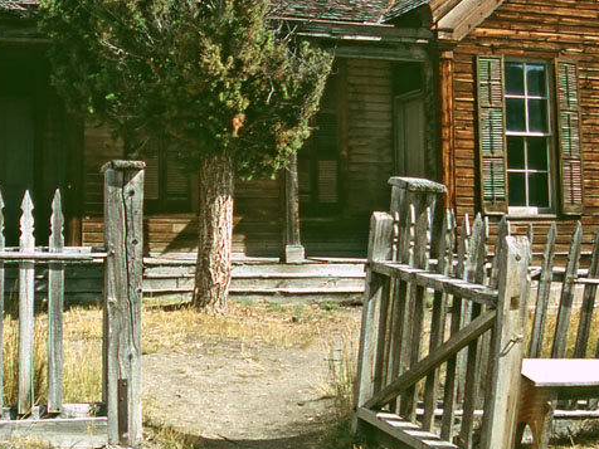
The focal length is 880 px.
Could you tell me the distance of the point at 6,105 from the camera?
13825mm

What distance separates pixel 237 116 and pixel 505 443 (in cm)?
610

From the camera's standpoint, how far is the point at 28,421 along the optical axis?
4.60 metres

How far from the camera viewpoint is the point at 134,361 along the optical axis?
475cm

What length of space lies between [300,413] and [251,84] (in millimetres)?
4390

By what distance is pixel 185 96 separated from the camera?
9.20m

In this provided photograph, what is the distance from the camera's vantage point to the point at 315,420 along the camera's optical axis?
6015 mm

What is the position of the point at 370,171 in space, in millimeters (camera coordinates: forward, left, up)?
(13855, -1119, 837)

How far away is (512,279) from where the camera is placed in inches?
156

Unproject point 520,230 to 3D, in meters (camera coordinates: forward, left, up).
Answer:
(12.81, -3.18, -0.08)

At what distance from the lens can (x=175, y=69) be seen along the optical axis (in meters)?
9.08

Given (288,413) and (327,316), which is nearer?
(288,413)

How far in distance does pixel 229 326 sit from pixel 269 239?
13.8 feet

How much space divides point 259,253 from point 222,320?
3.73 m

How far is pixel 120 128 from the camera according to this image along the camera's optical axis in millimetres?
9991

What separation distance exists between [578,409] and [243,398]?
244 cm

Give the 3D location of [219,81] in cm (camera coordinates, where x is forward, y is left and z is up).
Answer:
(910, 84, 150)

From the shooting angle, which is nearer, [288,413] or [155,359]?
[288,413]

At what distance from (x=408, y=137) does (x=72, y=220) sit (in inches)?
211

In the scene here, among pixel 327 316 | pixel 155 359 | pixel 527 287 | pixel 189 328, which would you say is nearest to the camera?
pixel 527 287

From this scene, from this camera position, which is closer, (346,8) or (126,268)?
(126,268)

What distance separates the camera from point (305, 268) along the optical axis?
1204 centimetres

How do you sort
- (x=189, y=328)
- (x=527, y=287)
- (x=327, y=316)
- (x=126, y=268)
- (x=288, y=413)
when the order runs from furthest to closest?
(x=327, y=316)
(x=189, y=328)
(x=288, y=413)
(x=126, y=268)
(x=527, y=287)
